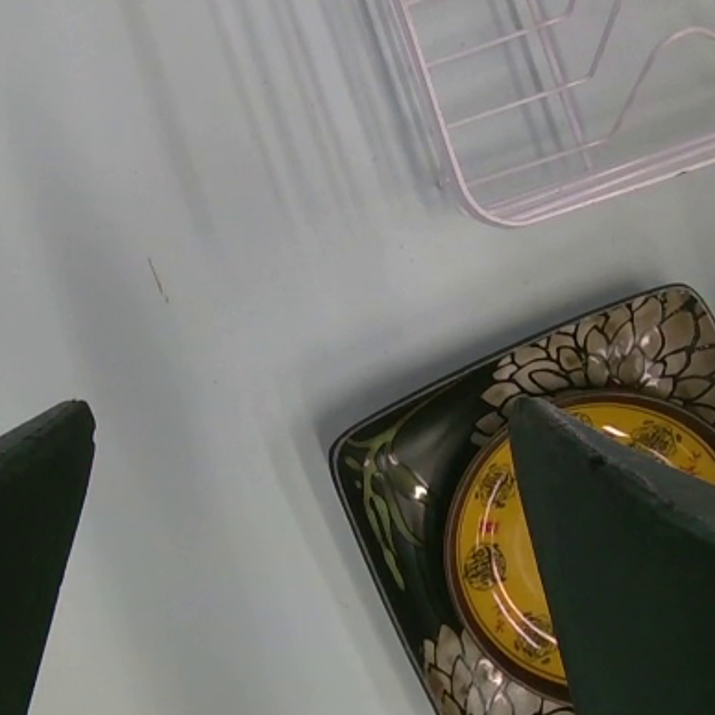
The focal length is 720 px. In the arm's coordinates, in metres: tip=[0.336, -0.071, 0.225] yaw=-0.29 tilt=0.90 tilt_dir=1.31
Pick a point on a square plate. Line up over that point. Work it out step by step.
Square plate: at (656, 344)
Spot straight below the gripper: (323, 373)
Error right in the image ≈ 0.158 m
Error up in the image ≈ 0.013 m
Image right, in the arm's axes = (cos(yaw), sin(yaw)) = (cos(-0.29), sin(-0.29)) = (0.958, -0.286)
Image up, in the arm's axes = (-sin(yaw), cos(yaw)) = (0.286, 0.958)
Move = error right × image right + error up × image up = 0.158 × (0.958, -0.286) + 0.013 × (0.286, 0.958) = (0.155, -0.033) m
Goal = tip + move = (0.336, -0.071) + (0.155, -0.033) = (0.491, -0.104) m
Length of the move = √(0.155² + (-0.033)²) = 0.158 m
Lined up already (within 0.02 m)? 0.158 ≥ 0.02, so no
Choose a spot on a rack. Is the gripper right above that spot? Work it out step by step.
Rack: at (586, 67)
Spot straight below the gripper: (323, 373)
Error right in the image ≈ 0.132 m
Error up in the image ≈ 0.151 m
Image right, in the arm's axes = (cos(yaw), sin(yaw)) = (cos(-0.29), sin(-0.29)) = (0.958, -0.286)
Image up, in the arm's axes = (-sin(yaw), cos(yaw)) = (0.286, 0.958)
Move = error right × image right + error up × image up = 0.132 × (0.958, -0.286) + 0.151 × (0.286, 0.958) = (0.170, 0.107) m
Goal = tip + move = (0.336, -0.071) + (0.170, 0.107) = (0.506, 0.036) m
Length of the move = √(0.170² + 0.107²) = 0.201 m
Lined up (within 0.02 m)? 0.201 ≥ 0.02, so no
